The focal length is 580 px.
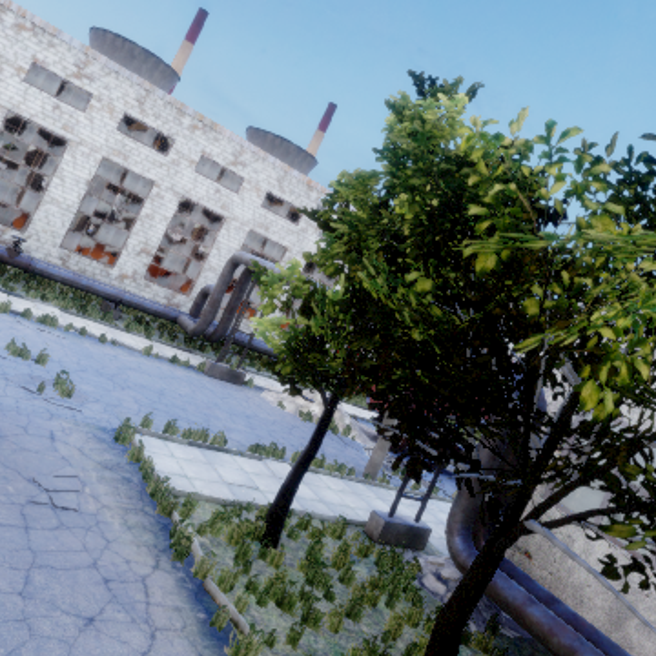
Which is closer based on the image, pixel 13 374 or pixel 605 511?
pixel 605 511

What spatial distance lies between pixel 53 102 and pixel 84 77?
196 centimetres

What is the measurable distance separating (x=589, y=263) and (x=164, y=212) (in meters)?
29.5

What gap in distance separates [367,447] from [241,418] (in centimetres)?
645

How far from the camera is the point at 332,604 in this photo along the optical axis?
36.1 feet

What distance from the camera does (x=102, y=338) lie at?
22.2 m

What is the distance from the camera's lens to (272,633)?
29.6 feet

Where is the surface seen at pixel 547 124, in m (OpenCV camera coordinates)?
(1.93, -1.79, 4.89)

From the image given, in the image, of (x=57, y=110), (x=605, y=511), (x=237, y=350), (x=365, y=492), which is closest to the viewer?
(x=605, y=511)

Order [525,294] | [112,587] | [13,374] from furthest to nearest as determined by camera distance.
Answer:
[13,374] > [112,587] > [525,294]

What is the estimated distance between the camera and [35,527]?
936 centimetres

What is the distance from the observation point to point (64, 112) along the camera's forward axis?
2828 cm

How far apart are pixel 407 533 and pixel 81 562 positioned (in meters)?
8.56

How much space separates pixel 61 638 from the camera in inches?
293

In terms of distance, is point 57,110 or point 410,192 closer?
point 410,192

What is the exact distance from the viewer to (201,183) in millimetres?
32622

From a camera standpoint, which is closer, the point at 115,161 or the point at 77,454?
the point at 77,454

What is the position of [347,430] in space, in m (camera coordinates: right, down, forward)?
(0.85, 4.17, 24.79)

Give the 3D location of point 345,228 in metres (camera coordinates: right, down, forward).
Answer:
(0.34, -1.88, 10.67)

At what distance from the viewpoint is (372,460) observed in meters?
20.2

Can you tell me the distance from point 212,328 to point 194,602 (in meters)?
20.8

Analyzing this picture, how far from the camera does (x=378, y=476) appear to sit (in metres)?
21.1

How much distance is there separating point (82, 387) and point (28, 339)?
3.55m
